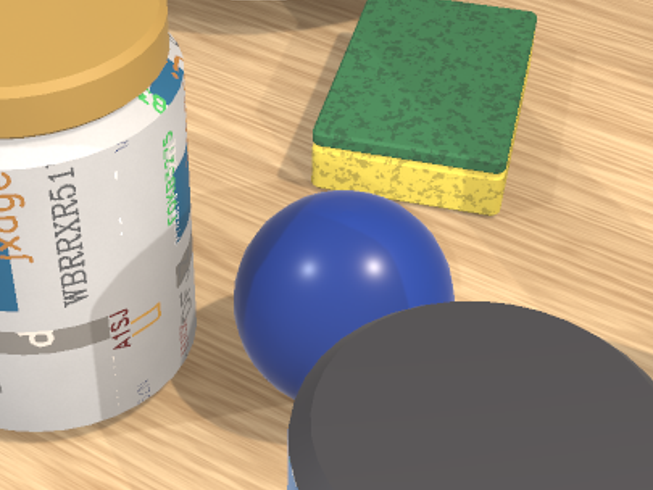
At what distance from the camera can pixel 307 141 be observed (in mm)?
494

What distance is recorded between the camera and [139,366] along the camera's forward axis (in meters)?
0.374

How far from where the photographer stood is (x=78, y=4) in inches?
13.17

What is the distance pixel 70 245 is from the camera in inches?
13.11

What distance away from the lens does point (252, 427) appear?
0.385 metres

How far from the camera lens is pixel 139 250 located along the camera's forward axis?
0.349 metres

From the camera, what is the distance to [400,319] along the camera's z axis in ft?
0.857

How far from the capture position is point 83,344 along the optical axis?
1.166ft

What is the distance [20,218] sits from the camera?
323mm
